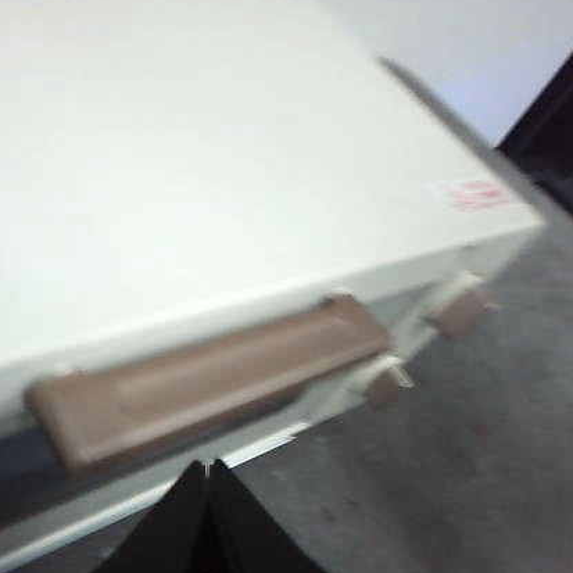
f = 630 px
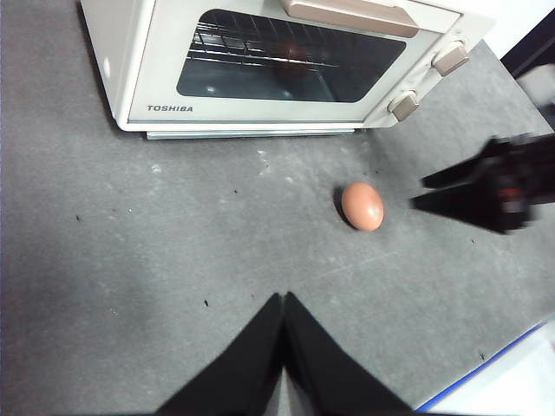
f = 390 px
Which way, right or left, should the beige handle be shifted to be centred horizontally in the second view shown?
left

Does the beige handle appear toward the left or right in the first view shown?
left

